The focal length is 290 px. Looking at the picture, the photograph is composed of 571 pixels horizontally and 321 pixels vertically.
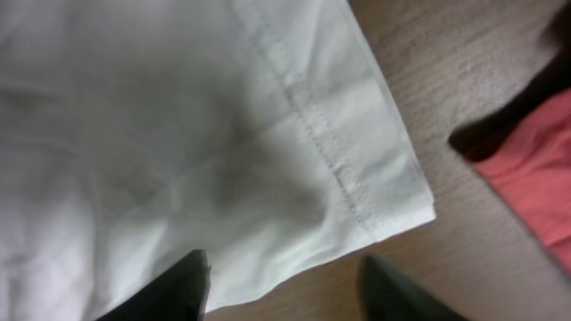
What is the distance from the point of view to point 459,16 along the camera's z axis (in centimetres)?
8.3

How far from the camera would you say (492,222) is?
0.416 feet

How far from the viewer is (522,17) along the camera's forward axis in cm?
8.4

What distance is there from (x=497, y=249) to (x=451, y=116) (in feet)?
0.264

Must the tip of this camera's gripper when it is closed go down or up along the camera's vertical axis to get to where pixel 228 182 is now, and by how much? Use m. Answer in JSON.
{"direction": "up", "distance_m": 0.026}

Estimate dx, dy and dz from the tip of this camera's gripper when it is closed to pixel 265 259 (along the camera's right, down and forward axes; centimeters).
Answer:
(-0.8, 1.1, 3.9)

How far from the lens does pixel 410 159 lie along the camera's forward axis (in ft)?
0.353

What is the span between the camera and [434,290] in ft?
0.497

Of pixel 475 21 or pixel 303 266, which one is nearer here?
pixel 475 21

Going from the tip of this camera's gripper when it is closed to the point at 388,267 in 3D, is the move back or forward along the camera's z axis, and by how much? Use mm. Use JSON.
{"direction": "back", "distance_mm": 17}

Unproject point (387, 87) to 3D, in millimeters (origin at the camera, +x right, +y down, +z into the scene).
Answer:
(34, -23, 94)

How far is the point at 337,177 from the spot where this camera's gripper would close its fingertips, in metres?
0.038

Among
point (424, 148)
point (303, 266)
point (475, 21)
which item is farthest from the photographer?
point (303, 266)

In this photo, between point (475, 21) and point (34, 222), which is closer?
point (475, 21)

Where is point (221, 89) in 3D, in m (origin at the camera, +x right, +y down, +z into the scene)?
(-0.019, -0.022, 0.092)

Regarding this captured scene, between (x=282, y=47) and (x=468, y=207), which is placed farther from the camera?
(x=468, y=207)

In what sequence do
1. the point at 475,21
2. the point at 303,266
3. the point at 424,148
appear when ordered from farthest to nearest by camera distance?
1. the point at 303,266
2. the point at 424,148
3. the point at 475,21

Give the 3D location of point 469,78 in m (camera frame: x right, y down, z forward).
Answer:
(0.060, -0.026, 0.093)

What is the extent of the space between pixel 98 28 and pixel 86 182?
0.058m

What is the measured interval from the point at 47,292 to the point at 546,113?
0.738 ft

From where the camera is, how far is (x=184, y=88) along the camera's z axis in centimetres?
9.2

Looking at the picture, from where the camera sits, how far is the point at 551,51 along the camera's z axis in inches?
3.50

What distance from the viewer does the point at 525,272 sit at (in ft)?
0.476

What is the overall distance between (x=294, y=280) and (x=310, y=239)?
0.030 m

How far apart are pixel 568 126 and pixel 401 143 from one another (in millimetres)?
51

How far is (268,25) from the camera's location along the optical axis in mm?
83
